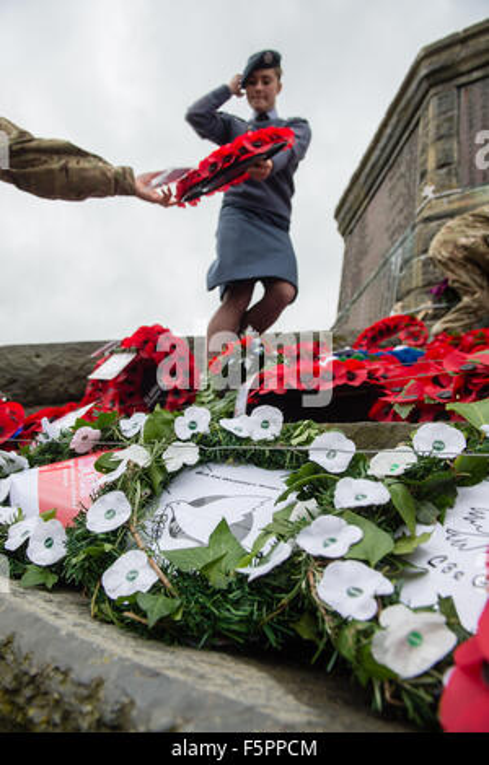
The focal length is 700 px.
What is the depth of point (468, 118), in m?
4.093
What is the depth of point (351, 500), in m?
1.216
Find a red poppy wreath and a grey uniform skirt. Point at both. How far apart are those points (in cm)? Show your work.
Red poppy wreath: pixel (232, 163), depth ≈ 252.8 cm
Grey uniform skirt: pixel (250, 249), depth ≈ 275.8 cm
Difference across the image ≈ 27.8 cm
Depth difference = 275.8 - 252.8 = 23.0 cm
Straight-line distance = √(difference across the image² + depth difference²) = √(27.8² + 23.0²) = 36.1 cm
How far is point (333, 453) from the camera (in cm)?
132.4
